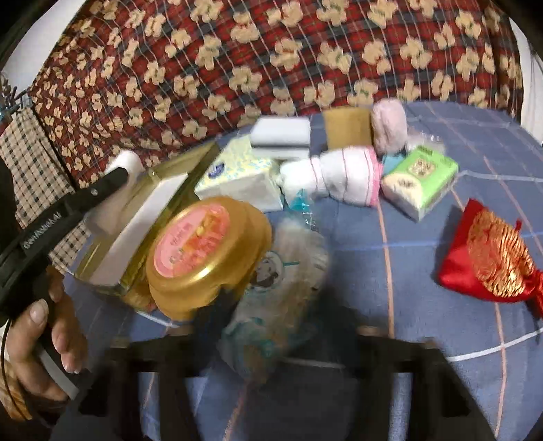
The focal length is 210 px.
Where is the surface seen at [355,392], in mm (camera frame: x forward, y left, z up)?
(85, -48, -97)

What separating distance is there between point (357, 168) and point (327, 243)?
69mm

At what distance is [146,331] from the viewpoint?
0.17 meters

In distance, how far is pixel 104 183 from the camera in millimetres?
130

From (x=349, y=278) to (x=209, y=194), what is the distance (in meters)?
0.17

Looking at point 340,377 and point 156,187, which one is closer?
point 340,377

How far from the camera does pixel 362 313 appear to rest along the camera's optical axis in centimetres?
12.2

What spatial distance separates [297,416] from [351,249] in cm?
12.8

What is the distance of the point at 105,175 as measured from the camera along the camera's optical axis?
0.14 m

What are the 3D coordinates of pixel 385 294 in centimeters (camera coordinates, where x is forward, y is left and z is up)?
(12.4, -7.8, -4.9)

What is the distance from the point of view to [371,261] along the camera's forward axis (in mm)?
146

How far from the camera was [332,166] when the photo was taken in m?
0.18

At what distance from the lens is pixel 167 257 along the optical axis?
15.2cm

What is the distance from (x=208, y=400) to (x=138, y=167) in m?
0.20

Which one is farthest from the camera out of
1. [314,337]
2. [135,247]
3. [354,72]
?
[354,72]

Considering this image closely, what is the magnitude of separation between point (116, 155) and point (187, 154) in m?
0.53

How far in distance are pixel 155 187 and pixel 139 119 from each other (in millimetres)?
266

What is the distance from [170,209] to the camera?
0.741 ft

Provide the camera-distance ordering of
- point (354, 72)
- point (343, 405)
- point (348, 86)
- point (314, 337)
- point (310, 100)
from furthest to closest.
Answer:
point (310, 100)
point (348, 86)
point (354, 72)
point (314, 337)
point (343, 405)

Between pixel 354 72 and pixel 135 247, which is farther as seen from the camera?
pixel 354 72

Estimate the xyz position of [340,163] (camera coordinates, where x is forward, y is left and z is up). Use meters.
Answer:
(0.174, -0.060, 0.050)

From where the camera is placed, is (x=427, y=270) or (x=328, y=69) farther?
(x=328, y=69)

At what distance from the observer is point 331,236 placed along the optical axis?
176 millimetres
